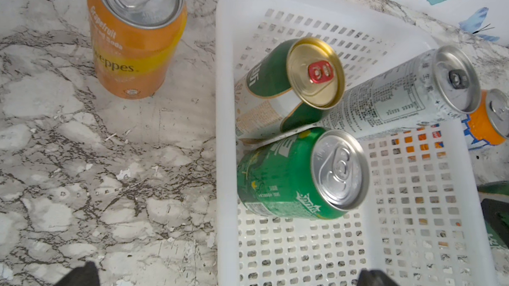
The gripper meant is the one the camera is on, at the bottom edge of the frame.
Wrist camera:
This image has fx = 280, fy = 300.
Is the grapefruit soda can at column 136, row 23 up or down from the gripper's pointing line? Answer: Up.
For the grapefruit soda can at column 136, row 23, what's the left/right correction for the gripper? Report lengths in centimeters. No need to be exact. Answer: Left by 6 cm.
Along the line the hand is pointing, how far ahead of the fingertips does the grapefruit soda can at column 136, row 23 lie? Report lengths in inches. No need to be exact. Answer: 5 in.
